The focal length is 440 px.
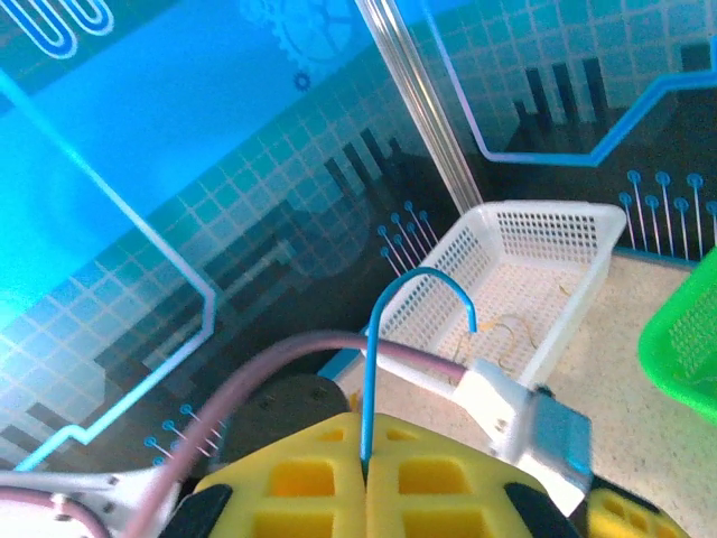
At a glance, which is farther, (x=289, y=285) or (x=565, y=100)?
(x=289, y=285)

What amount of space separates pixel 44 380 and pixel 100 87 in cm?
40.9

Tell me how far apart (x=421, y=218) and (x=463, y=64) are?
0.950 feet

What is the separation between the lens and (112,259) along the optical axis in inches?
24.33

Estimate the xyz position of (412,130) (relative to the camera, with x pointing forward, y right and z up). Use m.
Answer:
(0.810, 0.097, 0.264)

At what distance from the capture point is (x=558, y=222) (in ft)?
2.18

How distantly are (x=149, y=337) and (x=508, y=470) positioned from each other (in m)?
0.70

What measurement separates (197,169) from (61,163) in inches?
6.66

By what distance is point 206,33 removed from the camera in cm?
60.4

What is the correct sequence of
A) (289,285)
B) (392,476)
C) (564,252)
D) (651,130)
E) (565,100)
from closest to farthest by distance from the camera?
(392,476), (651,130), (565,100), (564,252), (289,285)

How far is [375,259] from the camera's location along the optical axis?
841 millimetres

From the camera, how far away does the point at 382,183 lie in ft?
2.65

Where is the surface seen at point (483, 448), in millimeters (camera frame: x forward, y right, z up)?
(550, 155, -221)

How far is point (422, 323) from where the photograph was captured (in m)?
0.72

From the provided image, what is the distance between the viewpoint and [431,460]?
7.2cm

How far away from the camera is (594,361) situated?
1.835ft

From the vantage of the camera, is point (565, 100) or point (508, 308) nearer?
point (565, 100)

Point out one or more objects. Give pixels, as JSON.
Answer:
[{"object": "thin blue cable", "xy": [370, 359]}]
